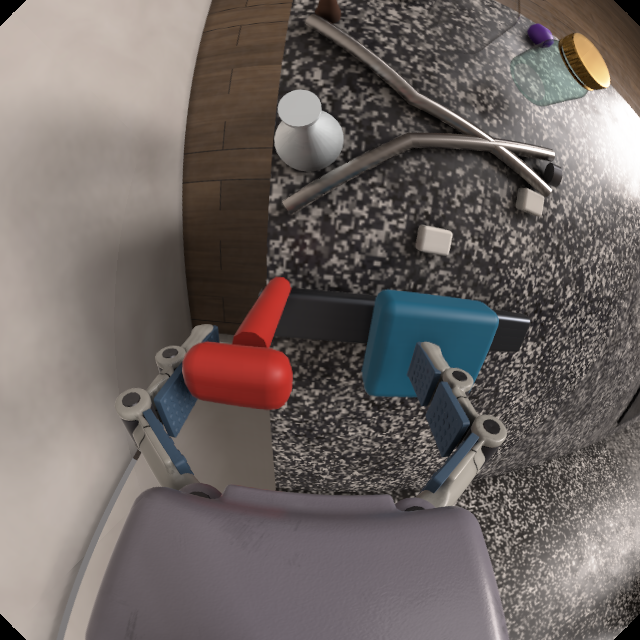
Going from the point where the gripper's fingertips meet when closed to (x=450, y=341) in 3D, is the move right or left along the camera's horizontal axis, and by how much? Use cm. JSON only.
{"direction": "right", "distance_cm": 8.7}

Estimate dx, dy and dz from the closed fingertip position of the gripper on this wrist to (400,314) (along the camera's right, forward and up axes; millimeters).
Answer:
(49, 10, 20)

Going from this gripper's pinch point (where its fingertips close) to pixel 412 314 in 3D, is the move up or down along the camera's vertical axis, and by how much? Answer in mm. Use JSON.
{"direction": "up", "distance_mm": 20}

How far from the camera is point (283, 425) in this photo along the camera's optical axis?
12.23 inches

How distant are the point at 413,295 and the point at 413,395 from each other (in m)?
0.073

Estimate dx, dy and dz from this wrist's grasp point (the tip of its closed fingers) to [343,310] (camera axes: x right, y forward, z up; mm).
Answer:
(20, 61, 24)

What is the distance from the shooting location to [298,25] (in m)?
0.120

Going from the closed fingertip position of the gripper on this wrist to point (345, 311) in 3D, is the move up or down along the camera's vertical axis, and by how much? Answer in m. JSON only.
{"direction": "up", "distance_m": 0.023}

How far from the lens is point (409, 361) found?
16.3 cm

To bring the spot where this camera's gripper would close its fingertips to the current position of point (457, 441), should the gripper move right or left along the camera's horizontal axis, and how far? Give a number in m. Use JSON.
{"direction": "right", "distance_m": 0.056}

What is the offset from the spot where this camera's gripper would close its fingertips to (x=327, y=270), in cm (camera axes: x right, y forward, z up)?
(0.9, 8.4, 5.9)

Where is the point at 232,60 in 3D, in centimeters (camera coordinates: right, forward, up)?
(-39.1, 70.8, 115.9)

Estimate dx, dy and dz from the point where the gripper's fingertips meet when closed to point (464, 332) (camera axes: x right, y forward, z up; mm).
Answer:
(96, 14, 9)

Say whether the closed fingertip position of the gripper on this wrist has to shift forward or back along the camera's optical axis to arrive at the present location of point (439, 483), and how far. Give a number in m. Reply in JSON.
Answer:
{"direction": "back", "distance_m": 0.079}

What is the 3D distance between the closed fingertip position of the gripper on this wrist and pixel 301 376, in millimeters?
143

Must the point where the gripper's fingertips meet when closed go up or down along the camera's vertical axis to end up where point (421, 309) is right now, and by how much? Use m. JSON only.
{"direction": "up", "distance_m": 0.023}

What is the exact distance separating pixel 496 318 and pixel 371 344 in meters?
0.090

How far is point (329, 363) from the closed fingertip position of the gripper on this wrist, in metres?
0.130

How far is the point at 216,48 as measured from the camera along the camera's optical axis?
2.182 feet
